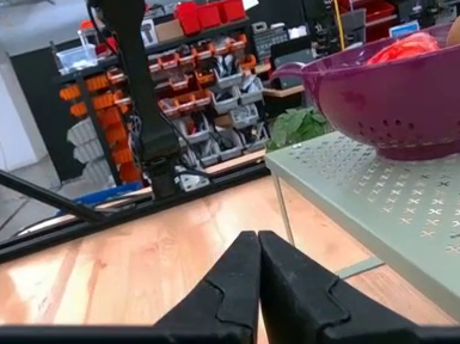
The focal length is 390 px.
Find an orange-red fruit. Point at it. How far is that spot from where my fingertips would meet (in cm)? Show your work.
Where the fingertips would meet: at (254, 245), depth ≈ 10.9 cm
Orange-red fruit: at (405, 47), depth ≈ 23.2 cm
Forward = object depth - fingertip depth = 23.2 - 10.9 = 12.3 cm
Right of the fingertips ≈ 10.4 cm
Down from the fingertips ≈ -9.9 cm
Total distance = √(forward² + right² + down²) = √(12.3² + 10.4² + (-9.9)²) = 18.9 cm
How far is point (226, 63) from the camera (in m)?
2.255
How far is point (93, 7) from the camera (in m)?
0.569
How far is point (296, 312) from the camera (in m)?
0.068
